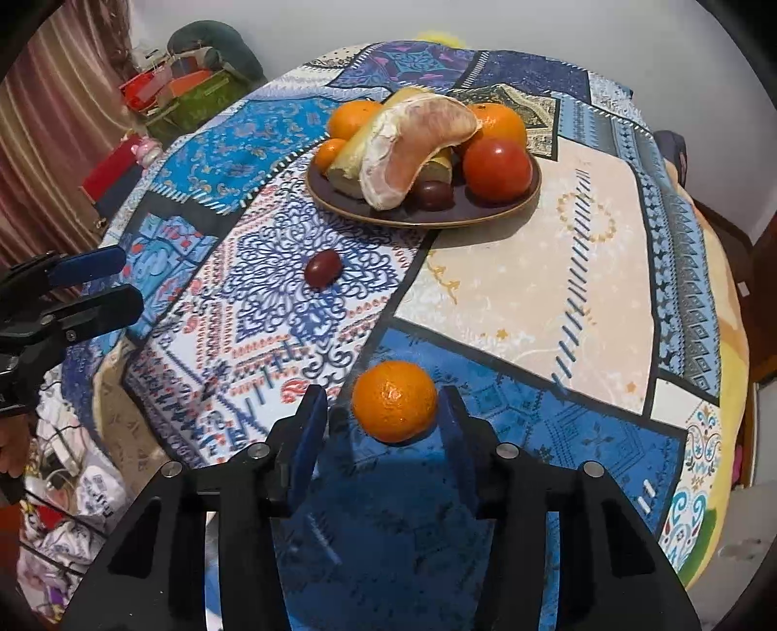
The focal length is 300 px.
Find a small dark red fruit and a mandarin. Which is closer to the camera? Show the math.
Small dark red fruit: at (323, 267), depth ~ 17.9 cm
Mandarin: at (395, 402), depth ~ 11.5 cm
Comparison: 11.5 < 17.9
Answer: mandarin
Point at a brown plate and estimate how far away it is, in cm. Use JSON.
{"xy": [485, 213], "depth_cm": 17.3}
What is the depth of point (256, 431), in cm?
14.0
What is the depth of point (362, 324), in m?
0.166
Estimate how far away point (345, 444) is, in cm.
13.4
